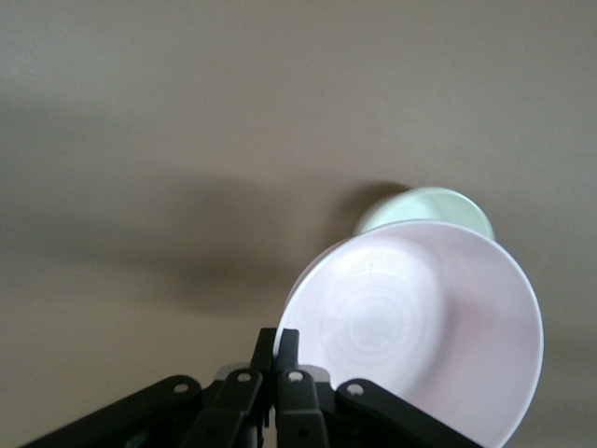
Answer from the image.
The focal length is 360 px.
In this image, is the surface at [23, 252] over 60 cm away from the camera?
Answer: No.
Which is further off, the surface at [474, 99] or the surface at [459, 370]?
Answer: The surface at [474, 99].
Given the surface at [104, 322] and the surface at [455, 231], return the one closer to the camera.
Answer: The surface at [455, 231].
